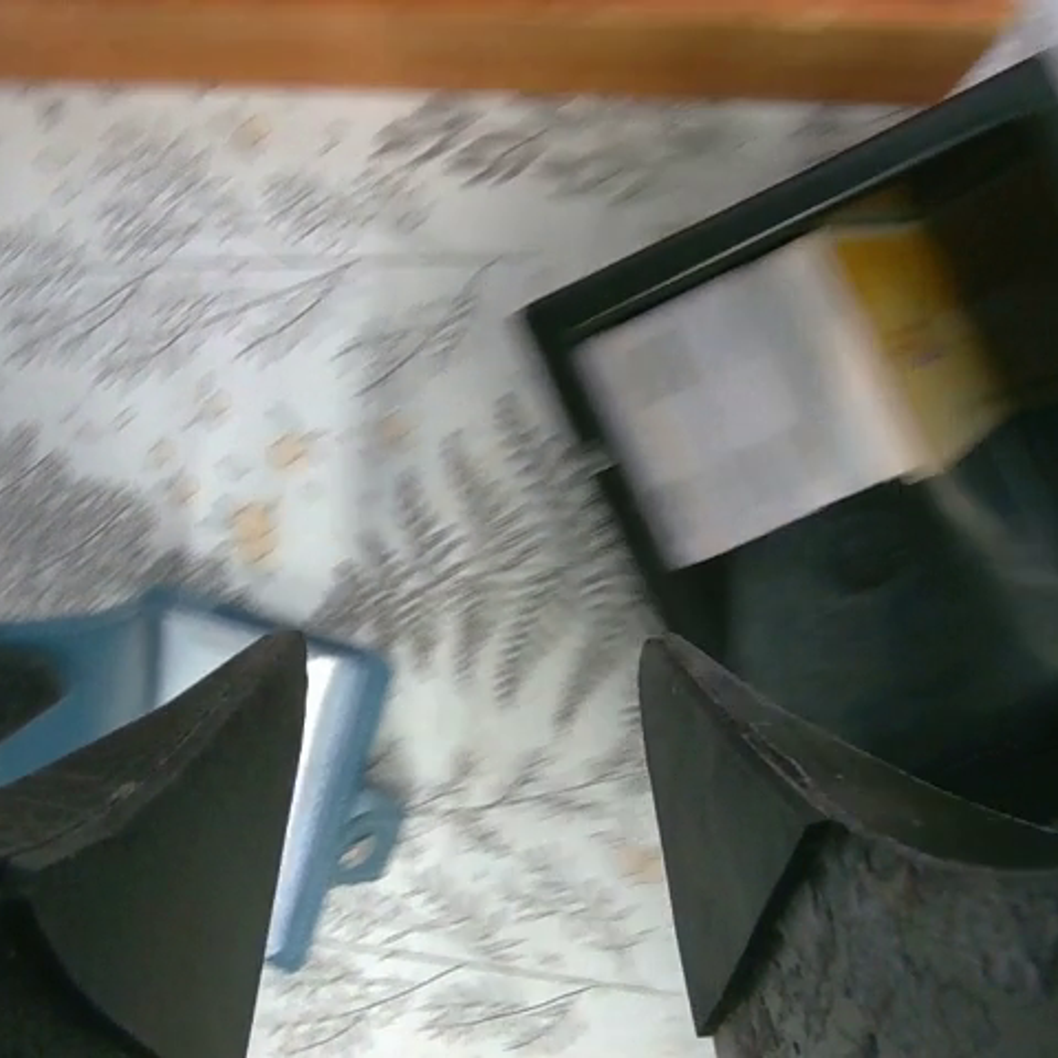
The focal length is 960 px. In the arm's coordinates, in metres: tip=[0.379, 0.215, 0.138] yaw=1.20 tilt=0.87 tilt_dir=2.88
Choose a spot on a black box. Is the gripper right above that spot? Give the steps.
Black box: at (1028, 616)
Spot straight below the gripper: (533, 595)
Gap right in the image ≈ 0.137 m
Gap up in the image ≈ -0.006 m
Image right, in the arm's axes = (cos(yaw), sin(yaw)) = (cos(1.20), sin(1.20)) = (0.362, 0.932)
Image up, in the arm's axes = (-sin(yaw), cos(yaw)) = (-0.932, 0.362)
Move = gap right × image right + gap up × image up = 0.137 × (0.362, 0.932) + (-0.006) × (-0.932, 0.362) = (0.055, 0.126) m
New position = tip + move = (0.379, 0.215) + (0.055, 0.126) = (0.434, 0.341) m
Distance to move = √(0.055² + 0.126²) = 0.137 m
Lined up (within 0.02 m)? 0.137 ≥ 0.02, so no
